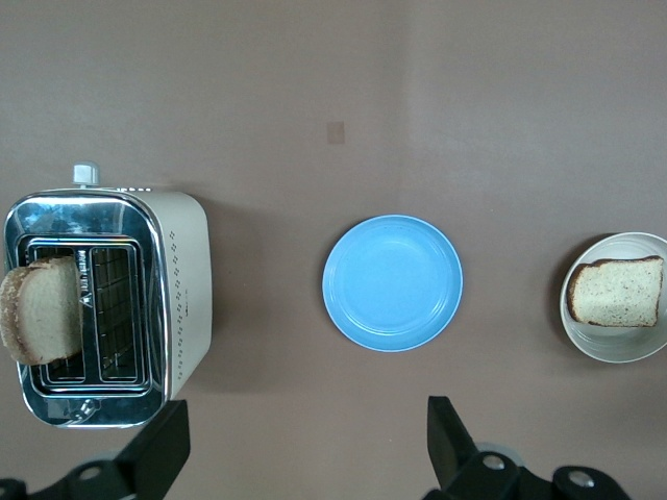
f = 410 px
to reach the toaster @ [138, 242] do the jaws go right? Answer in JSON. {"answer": false}
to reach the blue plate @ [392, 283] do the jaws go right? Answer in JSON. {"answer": true}
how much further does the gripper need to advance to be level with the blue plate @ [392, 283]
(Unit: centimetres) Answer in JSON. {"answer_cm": 42.2}
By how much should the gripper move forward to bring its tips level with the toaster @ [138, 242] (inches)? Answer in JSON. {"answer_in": 9.1}
